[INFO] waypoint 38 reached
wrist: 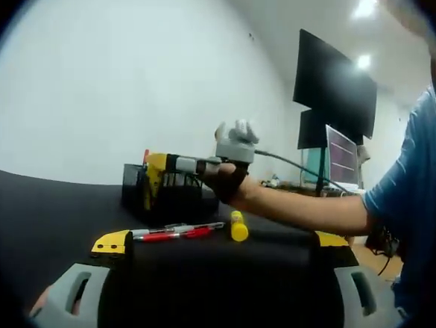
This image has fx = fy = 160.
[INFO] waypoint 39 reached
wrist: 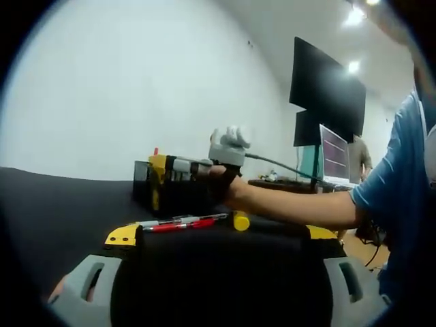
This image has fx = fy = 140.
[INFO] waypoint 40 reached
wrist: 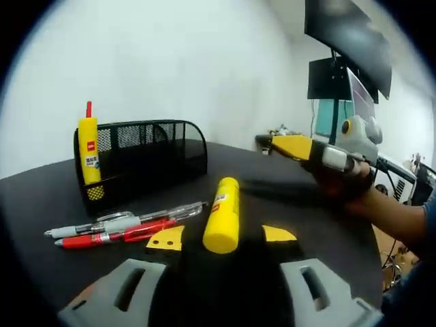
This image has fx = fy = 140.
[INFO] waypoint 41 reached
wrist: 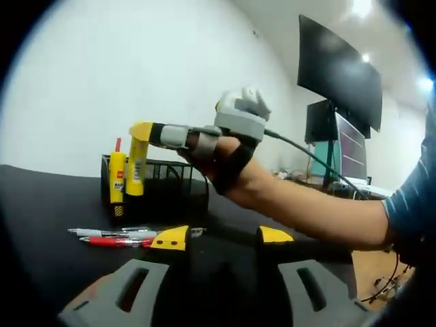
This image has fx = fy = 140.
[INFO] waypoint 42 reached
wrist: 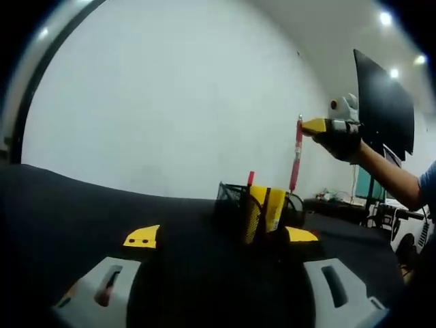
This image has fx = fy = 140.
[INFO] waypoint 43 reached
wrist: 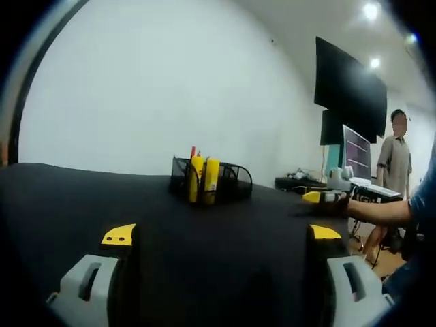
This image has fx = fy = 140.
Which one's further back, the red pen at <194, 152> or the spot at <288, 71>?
spot at <288, 71>
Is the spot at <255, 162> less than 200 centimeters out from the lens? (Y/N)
Y
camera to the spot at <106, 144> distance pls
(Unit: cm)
42
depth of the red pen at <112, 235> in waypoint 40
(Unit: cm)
9
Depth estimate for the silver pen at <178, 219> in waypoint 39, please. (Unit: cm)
23
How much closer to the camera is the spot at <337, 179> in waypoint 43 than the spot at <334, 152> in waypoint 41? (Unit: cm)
42
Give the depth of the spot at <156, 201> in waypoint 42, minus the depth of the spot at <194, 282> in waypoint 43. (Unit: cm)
29
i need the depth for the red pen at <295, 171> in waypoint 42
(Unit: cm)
22
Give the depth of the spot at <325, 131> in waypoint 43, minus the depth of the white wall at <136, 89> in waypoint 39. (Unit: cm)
55
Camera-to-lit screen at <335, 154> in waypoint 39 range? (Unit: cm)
52
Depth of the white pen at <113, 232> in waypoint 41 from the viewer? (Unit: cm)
13
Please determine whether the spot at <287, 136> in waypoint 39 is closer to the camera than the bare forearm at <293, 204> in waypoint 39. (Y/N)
N
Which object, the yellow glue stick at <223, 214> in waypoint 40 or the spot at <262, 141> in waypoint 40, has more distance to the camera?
spot at <262, 141> in waypoint 40
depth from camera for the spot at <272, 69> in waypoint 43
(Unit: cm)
111
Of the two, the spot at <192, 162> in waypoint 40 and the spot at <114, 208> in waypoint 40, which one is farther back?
spot at <192, 162> in waypoint 40
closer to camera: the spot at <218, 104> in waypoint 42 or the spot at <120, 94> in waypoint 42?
spot at <120, 94> in waypoint 42
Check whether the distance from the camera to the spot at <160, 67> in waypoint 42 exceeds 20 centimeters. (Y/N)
Y
